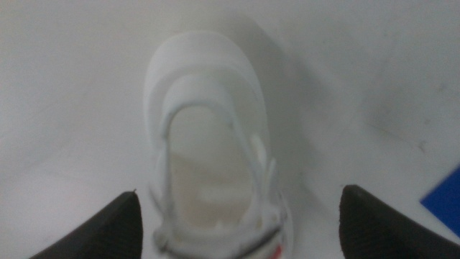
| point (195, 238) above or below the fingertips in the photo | below |
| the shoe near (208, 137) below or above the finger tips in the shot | above |
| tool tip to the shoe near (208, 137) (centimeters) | 4.0 |
